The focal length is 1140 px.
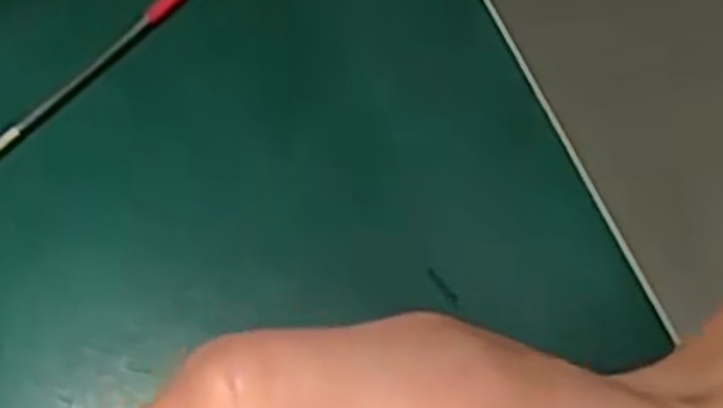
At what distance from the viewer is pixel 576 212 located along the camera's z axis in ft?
0.861

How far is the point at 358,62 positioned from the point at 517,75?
40mm

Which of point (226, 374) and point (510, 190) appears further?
point (510, 190)

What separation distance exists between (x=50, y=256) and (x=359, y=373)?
13.9cm

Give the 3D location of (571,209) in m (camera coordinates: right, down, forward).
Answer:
(0.048, 0.001, 0.263)

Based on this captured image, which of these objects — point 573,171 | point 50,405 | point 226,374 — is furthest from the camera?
point 573,171

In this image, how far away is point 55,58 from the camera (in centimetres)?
28.3

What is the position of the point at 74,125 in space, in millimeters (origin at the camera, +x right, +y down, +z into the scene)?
(-69, -19, 273)

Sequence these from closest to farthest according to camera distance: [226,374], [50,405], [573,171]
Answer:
[226,374], [50,405], [573,171]

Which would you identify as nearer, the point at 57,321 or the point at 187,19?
the point at 57,321

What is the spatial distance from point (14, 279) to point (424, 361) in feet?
0.464

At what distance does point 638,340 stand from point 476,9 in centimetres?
9.5

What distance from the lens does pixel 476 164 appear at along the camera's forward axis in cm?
27.3

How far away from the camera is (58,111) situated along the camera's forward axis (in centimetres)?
27.4

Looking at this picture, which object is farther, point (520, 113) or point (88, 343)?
point (520, 113)

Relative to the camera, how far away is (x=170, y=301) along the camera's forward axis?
250 mm

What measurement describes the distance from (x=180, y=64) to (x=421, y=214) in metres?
0.071

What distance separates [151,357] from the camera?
24.4cm

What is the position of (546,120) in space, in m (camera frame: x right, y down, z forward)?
(0.044, -0.020, 0.273)

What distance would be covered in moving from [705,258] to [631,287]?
63.4cm

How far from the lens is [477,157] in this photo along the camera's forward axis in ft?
0.898

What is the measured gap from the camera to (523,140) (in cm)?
27.3

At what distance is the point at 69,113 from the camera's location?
0.900 feet
